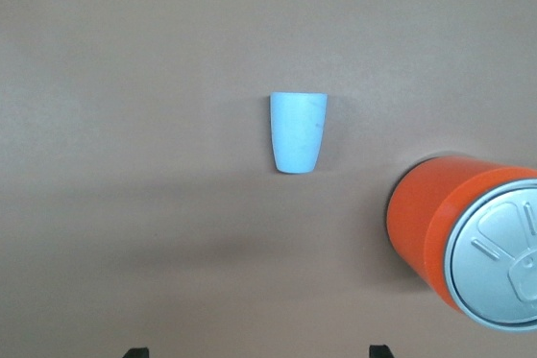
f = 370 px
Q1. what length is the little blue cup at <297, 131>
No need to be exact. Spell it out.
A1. Four inches

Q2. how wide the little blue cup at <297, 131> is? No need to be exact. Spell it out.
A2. Three inches

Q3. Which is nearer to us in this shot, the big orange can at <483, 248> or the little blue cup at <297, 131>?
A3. The big orange can

